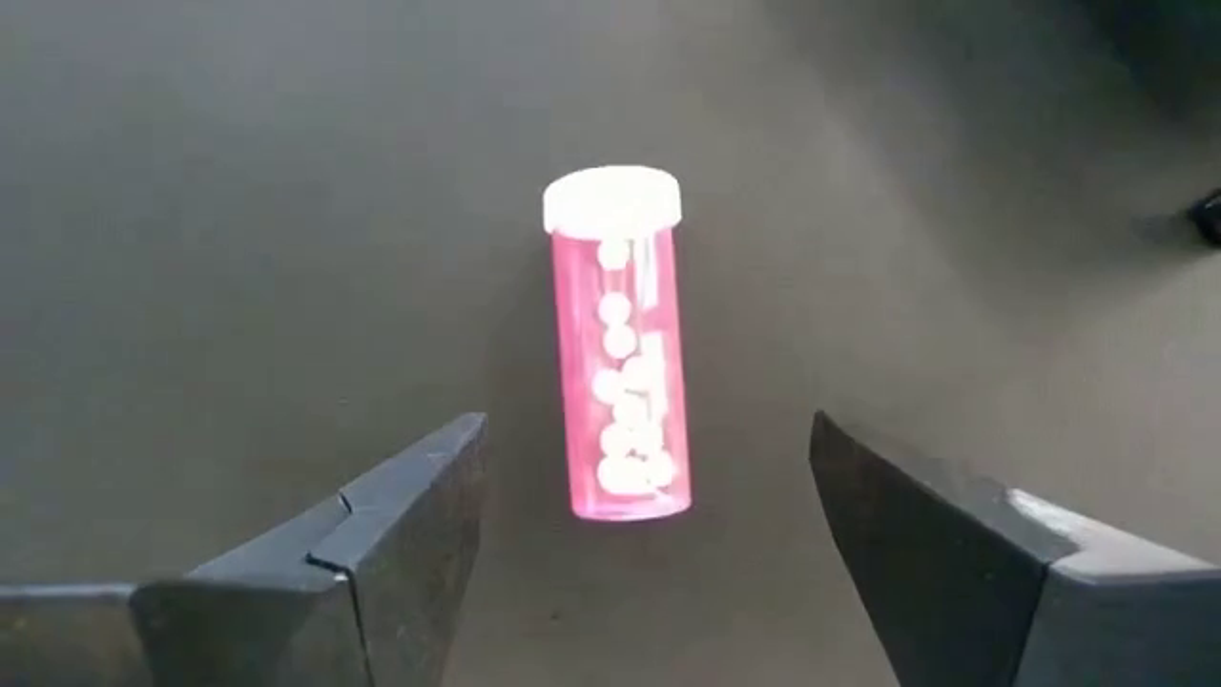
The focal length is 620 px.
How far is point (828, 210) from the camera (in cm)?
14.3
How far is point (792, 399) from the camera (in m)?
0.135
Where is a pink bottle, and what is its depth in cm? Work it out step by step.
Position in the image: (613, 207)
Endpoints: (610, 166), (622, 519)
Apparent size = √((622 - 610)² + (519 - 166)²) = 353 px
True size ≈ 6.7 cm
Distance from the camera = focal length · true size / apparent size = 620 · 6.7 / 353 = 11.8 cm
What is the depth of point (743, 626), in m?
0.127
